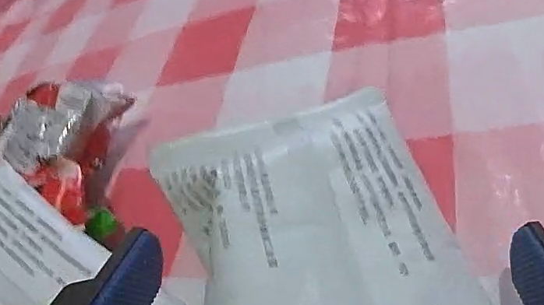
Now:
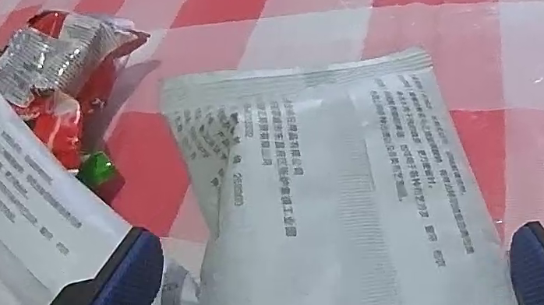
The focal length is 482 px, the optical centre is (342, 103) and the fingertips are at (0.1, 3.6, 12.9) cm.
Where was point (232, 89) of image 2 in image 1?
[210, 146]
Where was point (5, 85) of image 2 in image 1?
[12, 157]
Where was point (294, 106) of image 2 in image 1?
[264, 156]
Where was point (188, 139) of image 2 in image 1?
[178, 196]
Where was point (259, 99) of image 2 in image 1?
[234, 154]
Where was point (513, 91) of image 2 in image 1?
[462, 115]
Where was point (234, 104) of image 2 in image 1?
[213, 161]
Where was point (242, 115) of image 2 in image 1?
[220, 170]
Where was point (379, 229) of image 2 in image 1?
[348, 251]
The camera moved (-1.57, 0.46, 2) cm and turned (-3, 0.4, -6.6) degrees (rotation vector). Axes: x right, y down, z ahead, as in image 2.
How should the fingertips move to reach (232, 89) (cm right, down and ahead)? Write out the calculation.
Match in image 1: (210, 146)
Lens distortion: too large to triangulate
Estimated depth ≈ 15.3 cm
Right of the camera = (x − centre x) × depth ÷ focal length = (232 − 342) × 15.3 ÷ 482 = -3.5 cm
Down from the camera = (y − centre y) × depth ÷ focal length = (89 − 103) × 15.3 ÷ 482 = -0.4 cm
Offset = (right, down, depth) − fingertips = (-3.5, -0.4, 15.3) − (0.1, 3.6, 12.9) = (-3.6, -4.0, 2.4) cm
Between the fingers? no
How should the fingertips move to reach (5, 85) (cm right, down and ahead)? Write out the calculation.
Match in image 1: (12, 157)
Lens distortion: too large to triangulate
Estimated depth ≈ 17.2 cm
Right of the camera ≈ -14.7 cm
Down from the camera ≈ -0.8 cm
Offset = (right, down, depth) − fingertips = (-14.7, -0.8, 17.2) − (0.1, 3.6, 12.9) = (-14.8, -4.4, 4.3) cm
Between the fingers? no
